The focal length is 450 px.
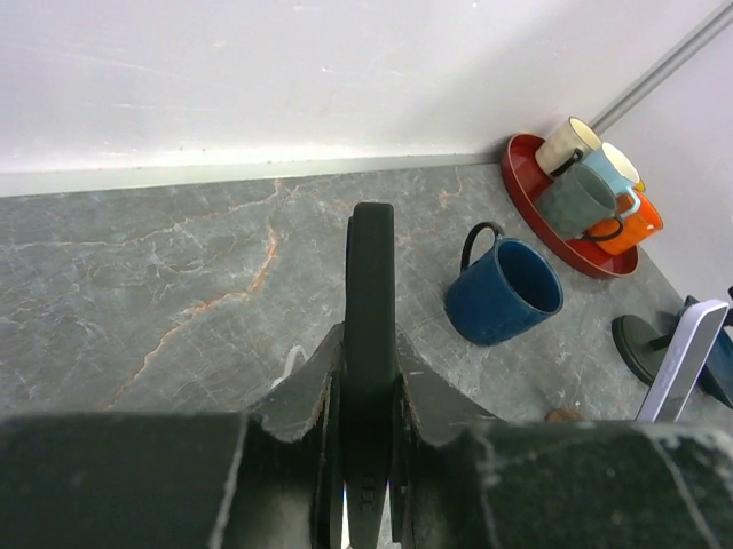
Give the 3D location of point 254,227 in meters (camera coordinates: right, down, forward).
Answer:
(-0.106, -0.044, 0.404)

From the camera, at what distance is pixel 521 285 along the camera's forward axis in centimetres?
48.7

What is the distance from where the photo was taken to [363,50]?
1.358 ft

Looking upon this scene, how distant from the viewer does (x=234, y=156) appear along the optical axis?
1.424 ft

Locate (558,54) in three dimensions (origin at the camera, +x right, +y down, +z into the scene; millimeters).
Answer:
(255, -305, 612)

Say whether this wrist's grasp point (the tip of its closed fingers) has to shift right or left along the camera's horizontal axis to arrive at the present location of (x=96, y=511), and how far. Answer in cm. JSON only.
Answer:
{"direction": "left", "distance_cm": 1.7}

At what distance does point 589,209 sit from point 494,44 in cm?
26.8

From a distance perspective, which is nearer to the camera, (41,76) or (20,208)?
(41,76)

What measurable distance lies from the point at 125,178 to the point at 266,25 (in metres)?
0.165

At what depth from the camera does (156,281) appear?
329 mm

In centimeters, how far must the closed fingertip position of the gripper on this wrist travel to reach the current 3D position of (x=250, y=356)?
21.2

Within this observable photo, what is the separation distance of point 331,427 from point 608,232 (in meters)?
0.733

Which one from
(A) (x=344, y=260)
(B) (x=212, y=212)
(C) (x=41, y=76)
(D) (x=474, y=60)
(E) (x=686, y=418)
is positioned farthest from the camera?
(E) (x=686, y=418)

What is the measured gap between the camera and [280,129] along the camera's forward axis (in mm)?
447

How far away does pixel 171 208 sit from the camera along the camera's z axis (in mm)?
369

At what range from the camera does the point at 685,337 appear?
34.2 cm

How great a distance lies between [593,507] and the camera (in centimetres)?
3.1

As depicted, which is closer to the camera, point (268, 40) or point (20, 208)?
point (20, 208)

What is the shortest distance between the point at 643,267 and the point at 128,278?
84.6 centimetres

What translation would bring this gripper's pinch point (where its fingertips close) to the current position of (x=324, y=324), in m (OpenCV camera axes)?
(-0.040, 0.023, 0.238)

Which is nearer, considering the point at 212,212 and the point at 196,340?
the point at 196,340

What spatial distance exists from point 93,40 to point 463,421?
0.331 metres

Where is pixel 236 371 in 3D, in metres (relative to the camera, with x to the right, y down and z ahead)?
(-0.099, 0.069, 0.325)

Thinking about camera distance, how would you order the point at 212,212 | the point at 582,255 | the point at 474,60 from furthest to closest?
the point at 582,255
the point at 474,60
the point at 212,212

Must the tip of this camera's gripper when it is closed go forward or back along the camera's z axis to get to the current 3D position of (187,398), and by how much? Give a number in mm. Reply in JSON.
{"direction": "forward", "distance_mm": 148}

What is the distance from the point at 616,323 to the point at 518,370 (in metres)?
0.248

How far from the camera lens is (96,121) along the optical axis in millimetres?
331
